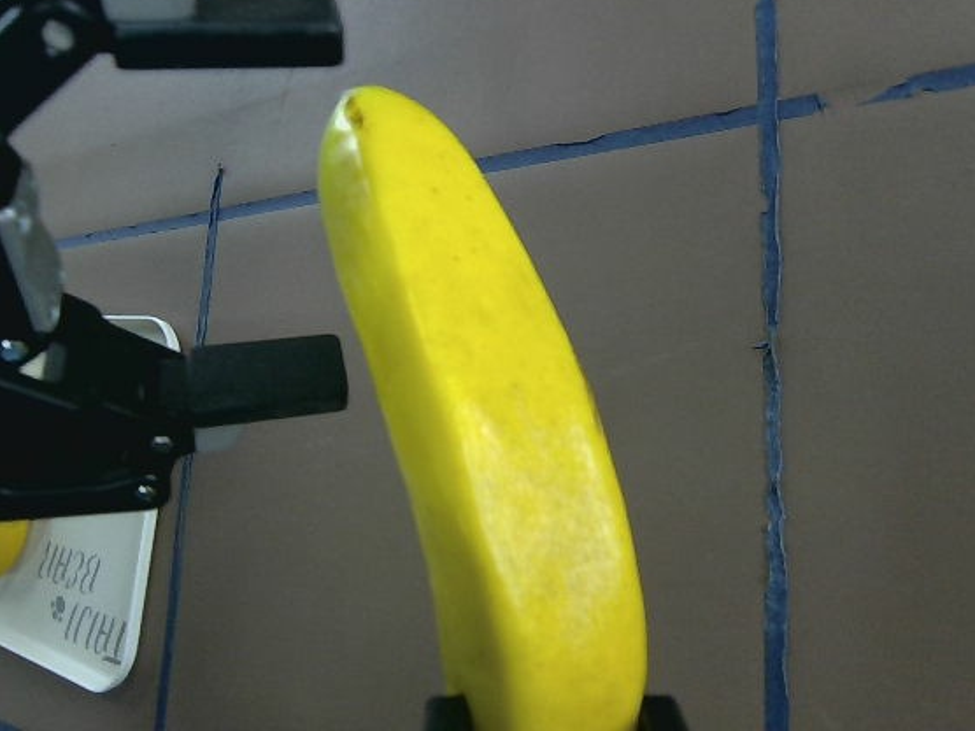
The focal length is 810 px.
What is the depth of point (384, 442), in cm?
47.5
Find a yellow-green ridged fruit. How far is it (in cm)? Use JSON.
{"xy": [497, 433], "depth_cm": 12.3}
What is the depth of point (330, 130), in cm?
15.1
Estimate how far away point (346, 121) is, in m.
0.148
